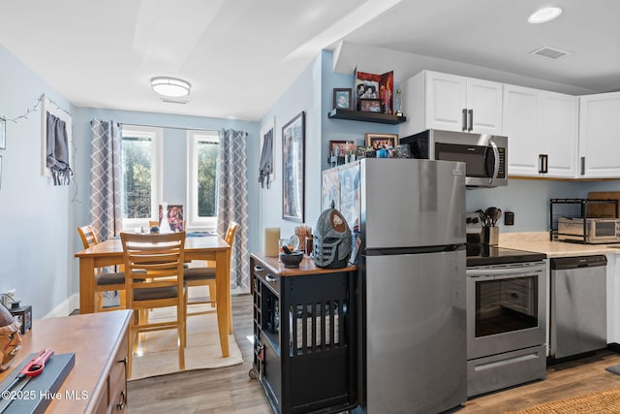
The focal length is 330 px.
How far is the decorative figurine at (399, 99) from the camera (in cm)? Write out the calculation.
Edge pixels: (398, 86), (399, 116)
Actual size ≈ 23.7 cm
Size in pixels = √((399 - 398)² + (116 - 86)²) = 30 px
Distance from the camera = focal length · actual size / size in pixels = 330 · 23.7 / 30 = 260.7 cm
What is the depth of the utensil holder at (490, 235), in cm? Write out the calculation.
Edge pixels: (490, 226), (490, 245)
Actual size ≈ 18.2 cm
Size in pixels = 245 - 226 = 19 px
Distance from the camera = focal length · actual size / size in pixels = 330 · 18.2 / 19 = 316.1 cm
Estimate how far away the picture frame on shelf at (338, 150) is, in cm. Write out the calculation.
Edge pixels: (328, 141), (347, 141)
Actual size ≈ 14.8 cm
Size in pixels = 347 - 328 = 19 px
Distance from the camera = focal length · actual size / size in pixels = 330 · 14.8 / 19 = 257.1 cm
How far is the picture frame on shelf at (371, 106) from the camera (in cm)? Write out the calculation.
Edge pixels: (358, 105), (381, 106)
Actual size ≈ 17.7 cm
Size in pixels = √((381 - 358)² + (106 - 105)²) = 23 px
Distance from the camera = focal length · actual size / size in pixels = 330 · 17.7 / 23 = 254.0 cm
